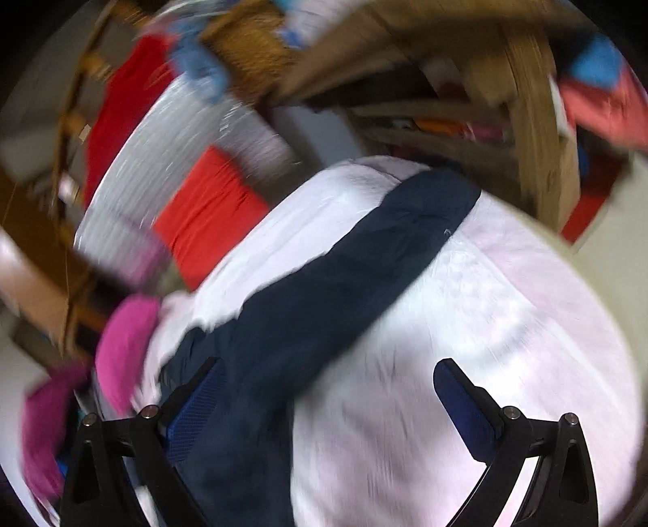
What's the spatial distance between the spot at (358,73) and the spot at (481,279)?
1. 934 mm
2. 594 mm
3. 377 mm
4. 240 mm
4.
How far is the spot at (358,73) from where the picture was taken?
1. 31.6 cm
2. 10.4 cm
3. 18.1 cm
3.
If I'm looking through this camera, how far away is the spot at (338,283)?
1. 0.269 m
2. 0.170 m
1.
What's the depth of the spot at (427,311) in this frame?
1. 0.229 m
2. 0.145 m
1.
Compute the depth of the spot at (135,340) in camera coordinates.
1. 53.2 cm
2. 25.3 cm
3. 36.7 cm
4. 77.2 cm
1.
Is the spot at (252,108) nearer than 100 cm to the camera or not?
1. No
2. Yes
2.
